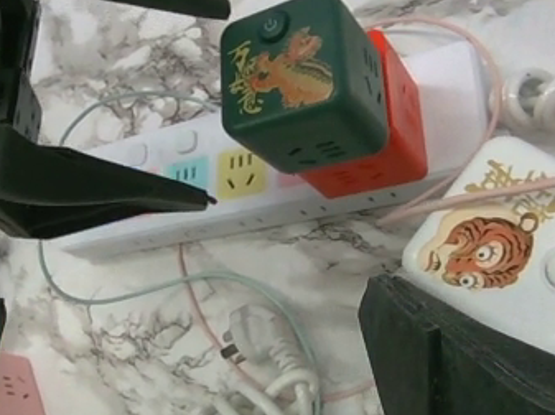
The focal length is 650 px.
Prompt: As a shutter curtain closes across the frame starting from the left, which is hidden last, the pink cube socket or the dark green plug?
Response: the dark green plug

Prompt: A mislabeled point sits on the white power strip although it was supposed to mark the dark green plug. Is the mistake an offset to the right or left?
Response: left

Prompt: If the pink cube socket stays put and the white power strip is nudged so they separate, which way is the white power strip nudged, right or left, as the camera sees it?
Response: right

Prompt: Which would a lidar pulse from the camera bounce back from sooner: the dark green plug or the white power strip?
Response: the dark green plug

